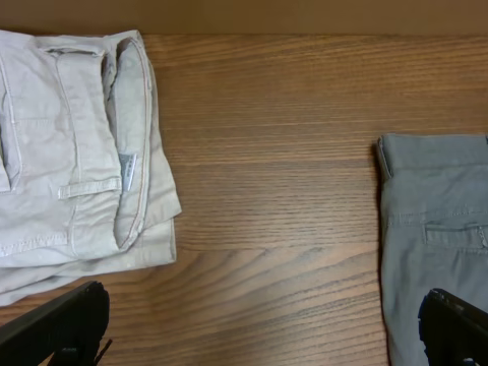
From the wrist camera view, is the folded beige garment at pixel (43, 153) on the gripper's left side? (yes/no)
Answer:
Yes
100 millimetres forward along the gripper axis — would that still leave it short of the folded beige garment at pixel (43, 153)? (yes/no)
Answer:
Yes
